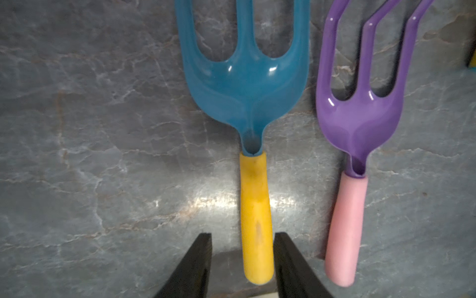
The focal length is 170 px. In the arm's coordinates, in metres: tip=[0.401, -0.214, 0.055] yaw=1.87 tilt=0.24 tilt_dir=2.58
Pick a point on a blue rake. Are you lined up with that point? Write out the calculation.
Blue rake: at (244, 85)
Going straight down, the gripper lands at: (230, 199)
Gap right in the picture ≈ 0.010 m
Gap up in the picture ≈ 0.080 m
Picture right, in the arm's axes = (cos(yaw), sin(yaw)) = (cos(1.87), sin(1.87)) = (-0.295, 0.956)
Picture up, in the arm's axes = (-sin(yaw), cos(yaw)) = (-0.956, -0.295)
Move = gap right * picture right + gap up * picture up = 0.010 * (-0.295, 0.956) + 0.080 * (-0.956, -0.295) = (-0.079, -0.014) m
New position = tip + move = (0.401, -0.214) + (-0.079, -0.014) = (0.322, -0.228) m
Distance to move = sqrt((-0.079)^2 + (-0.014)^2) = 0.080 m
Lined up (within 0.02 m)? 0.080 >= 0.02, so no
